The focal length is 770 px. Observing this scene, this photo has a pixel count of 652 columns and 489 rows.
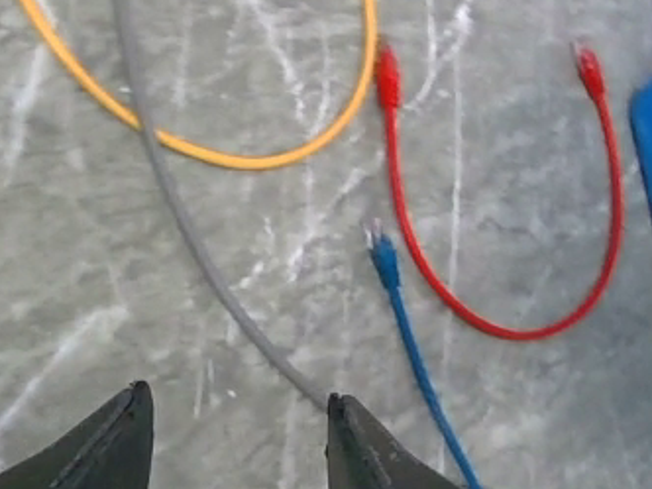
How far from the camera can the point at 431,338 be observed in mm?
456

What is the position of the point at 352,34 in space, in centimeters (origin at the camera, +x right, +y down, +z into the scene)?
(1.4, -11.9, 45.5)

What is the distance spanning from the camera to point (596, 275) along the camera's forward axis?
54.4 centimetres

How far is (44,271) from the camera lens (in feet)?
1.109

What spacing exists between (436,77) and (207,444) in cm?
26.4

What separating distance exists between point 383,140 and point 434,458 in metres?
0.187

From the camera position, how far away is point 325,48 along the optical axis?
1.454 feet

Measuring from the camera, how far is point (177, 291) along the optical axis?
0.372 metres

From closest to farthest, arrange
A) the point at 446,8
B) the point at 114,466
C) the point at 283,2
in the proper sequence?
1. the point at 114,466
2. the point at 283,2
3. the point at 446,8

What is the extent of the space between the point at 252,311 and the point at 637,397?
1.021 ft

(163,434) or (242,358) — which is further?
(242,358)

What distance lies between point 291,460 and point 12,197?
190mm

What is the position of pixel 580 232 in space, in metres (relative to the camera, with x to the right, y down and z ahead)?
(0.173, -0.007, 0.541)

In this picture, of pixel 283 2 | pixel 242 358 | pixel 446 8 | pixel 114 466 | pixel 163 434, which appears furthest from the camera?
pixel 446 8

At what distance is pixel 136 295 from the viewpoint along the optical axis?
361 millimetres

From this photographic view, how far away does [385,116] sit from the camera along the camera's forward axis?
1.502ft

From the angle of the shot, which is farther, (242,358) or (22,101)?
(242,358)

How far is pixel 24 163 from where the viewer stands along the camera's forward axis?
0.341m

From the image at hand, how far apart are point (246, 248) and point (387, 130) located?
11.8 centimetres

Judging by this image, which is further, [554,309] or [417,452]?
[554,309]

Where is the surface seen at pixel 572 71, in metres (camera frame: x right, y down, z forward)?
(0.170, -0.119, 0.559)

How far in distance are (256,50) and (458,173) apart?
0.489 feet

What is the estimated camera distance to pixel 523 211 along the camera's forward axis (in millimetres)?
513
